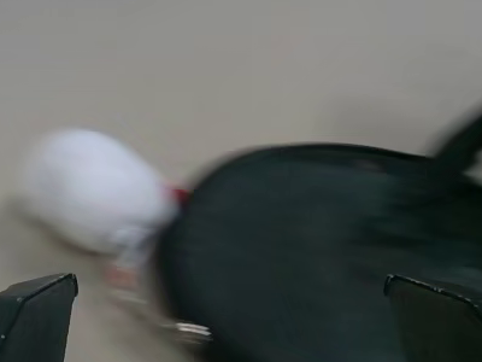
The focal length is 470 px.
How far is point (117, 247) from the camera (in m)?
0.20
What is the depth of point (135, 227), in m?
0.21
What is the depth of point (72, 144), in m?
0.21
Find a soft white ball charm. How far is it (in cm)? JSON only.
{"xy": [88, 186], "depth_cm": 20.1}
